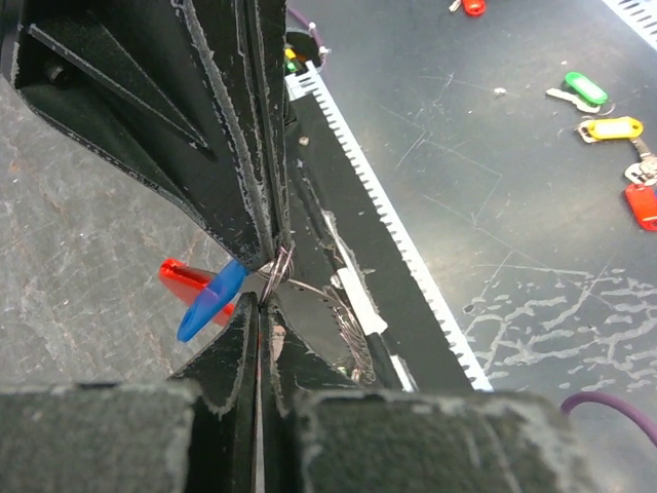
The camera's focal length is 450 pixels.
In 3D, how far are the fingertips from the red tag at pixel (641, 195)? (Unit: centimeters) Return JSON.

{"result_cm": 44.9}

